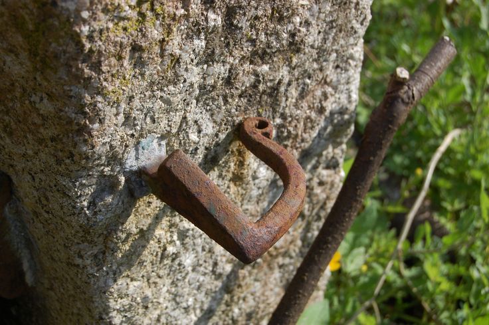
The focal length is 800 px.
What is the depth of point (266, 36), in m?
0.574
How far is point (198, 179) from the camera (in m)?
0.526
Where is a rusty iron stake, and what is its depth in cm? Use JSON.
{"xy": [220, 208], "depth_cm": 52.1}
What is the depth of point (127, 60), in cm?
49.6
